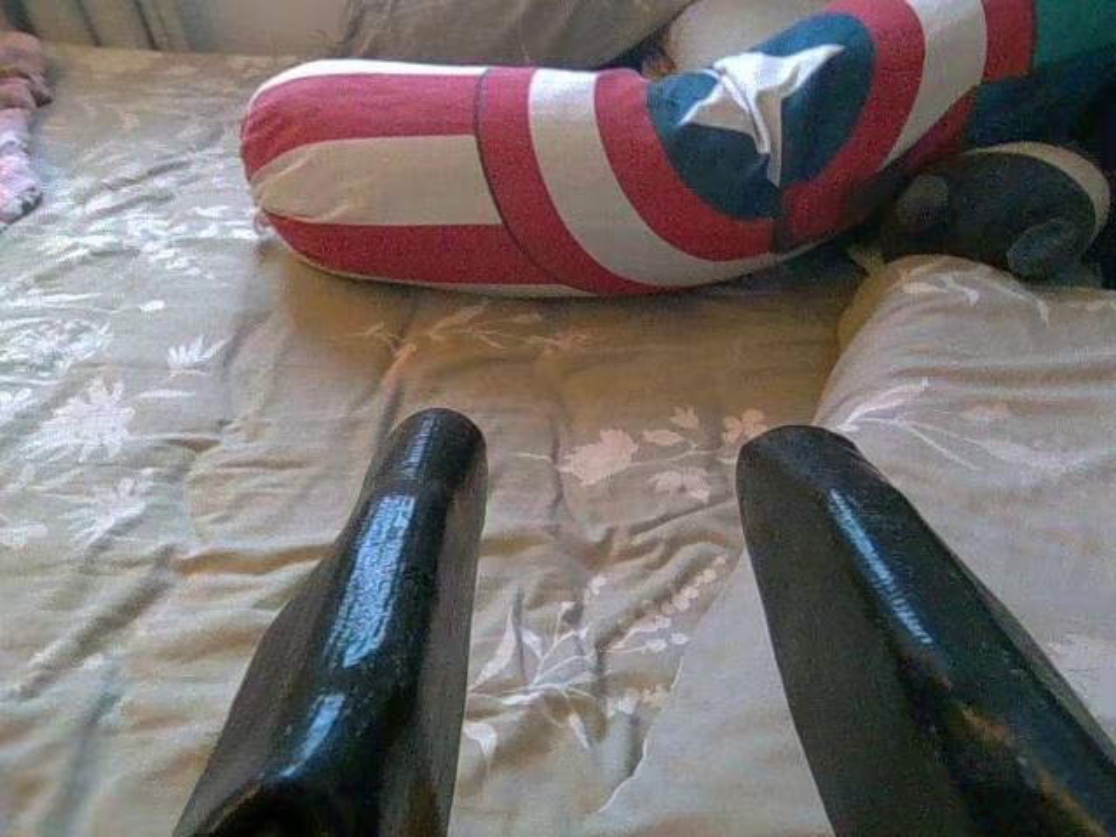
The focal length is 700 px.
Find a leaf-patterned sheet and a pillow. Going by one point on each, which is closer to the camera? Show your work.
Leaf-patterned sheet: at (203, 391), depth ≈ 58.9 cm
Pillow: at (560, 34), depth ≈ 107.7 cm
Depths: 58.9 < 107.7
Closer to the camera: leaf-patterned sheet
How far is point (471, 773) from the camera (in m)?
0.377
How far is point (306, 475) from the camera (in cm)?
53.2
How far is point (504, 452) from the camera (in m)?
0.566
